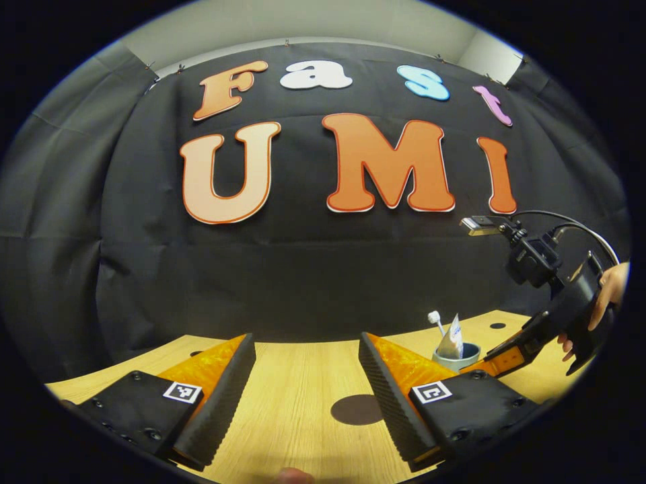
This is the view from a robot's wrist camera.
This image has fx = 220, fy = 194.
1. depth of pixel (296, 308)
0.564 metres.
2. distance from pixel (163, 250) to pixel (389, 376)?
0.684 metres.
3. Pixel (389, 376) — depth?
0.083 metres.
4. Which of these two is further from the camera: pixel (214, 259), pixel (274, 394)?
Pixel (214, 259).
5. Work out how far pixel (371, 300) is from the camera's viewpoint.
0.574 metres.
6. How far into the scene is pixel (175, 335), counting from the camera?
0.524 metres.
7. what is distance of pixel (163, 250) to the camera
0.527 metres.
